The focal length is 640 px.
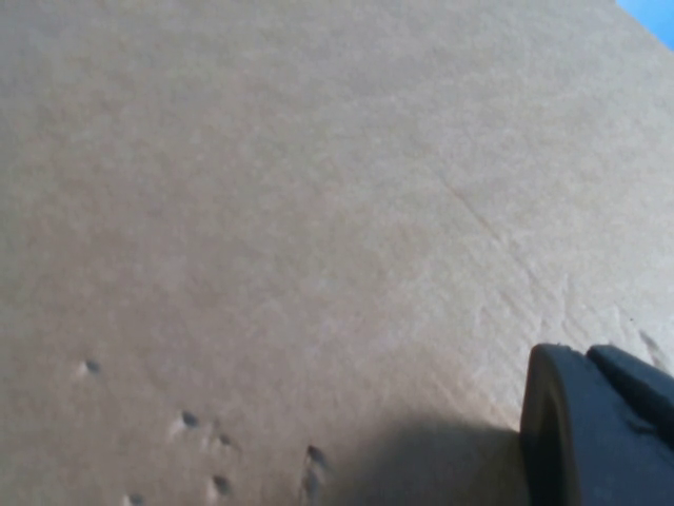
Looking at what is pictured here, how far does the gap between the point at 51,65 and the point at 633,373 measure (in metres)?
0.13

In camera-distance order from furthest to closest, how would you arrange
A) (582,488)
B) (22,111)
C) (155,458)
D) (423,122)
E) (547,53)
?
(547,53) → (423,122) → (22,111) → (155,458) → (582,488)

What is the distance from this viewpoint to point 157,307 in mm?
114

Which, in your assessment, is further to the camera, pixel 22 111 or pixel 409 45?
pixel 409 45

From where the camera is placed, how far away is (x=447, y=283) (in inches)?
5.67

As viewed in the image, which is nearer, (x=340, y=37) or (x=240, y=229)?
(x=240, y=229)

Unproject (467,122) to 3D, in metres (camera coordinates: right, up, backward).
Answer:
(0.040, 0.040, -0.186)

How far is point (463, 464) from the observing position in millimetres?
117

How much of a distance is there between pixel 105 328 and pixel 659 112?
20.8 centimetres

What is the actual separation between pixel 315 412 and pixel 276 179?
0.184 feet

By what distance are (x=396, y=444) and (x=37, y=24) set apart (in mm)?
123

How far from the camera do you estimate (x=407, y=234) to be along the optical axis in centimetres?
14.9

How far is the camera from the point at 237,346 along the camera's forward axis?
11.5cm

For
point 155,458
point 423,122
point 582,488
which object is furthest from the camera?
point 423,122

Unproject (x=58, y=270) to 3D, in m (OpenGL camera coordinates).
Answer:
(-0.047, -0.002, -0.112)

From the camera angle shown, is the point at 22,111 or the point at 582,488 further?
the point at 22,111

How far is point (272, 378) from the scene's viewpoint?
113mm

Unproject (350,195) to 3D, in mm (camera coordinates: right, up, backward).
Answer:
(5, 16, -150)

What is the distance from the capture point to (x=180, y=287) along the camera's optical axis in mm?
118

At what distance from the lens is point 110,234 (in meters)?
0.12

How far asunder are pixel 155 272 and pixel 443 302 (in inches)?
2.43

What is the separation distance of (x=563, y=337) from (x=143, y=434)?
95mm

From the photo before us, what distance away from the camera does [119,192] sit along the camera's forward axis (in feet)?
0.42
